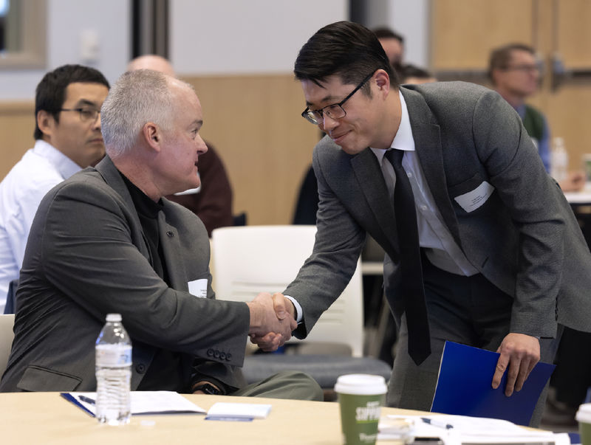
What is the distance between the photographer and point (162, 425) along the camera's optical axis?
9.81ft

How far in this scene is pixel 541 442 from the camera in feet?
8.73

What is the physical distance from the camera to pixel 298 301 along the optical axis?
478 centimetres

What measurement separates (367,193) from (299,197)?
4953mm

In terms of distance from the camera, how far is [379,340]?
30.4 ft

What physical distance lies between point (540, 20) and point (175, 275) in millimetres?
9023

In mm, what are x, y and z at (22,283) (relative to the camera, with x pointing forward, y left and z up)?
(4098, 646, -143)

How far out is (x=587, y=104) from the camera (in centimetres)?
1320

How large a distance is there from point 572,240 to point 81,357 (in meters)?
1.41

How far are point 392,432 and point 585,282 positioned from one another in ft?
6.39

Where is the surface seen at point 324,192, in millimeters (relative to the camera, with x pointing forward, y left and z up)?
(4867, -82, 85)

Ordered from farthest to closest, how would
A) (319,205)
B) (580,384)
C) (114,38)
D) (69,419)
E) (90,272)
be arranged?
(114,38), (580,384), (319,205), (90,272), (69,419)

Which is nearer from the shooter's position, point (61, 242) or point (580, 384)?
point (61, 242)

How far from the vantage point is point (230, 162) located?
12664 millimetres

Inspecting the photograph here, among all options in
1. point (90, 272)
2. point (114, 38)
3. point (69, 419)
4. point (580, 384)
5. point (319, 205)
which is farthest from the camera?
point (114, 38)

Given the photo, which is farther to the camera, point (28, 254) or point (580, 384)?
point (580, 384)

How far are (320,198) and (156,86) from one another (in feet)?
2.38

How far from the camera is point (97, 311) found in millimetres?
3955

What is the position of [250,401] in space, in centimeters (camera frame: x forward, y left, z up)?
(337, 9, -35)

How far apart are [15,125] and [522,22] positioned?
12.6 feet

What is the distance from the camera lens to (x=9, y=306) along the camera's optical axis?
16.4 ft

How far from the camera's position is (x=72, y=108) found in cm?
650
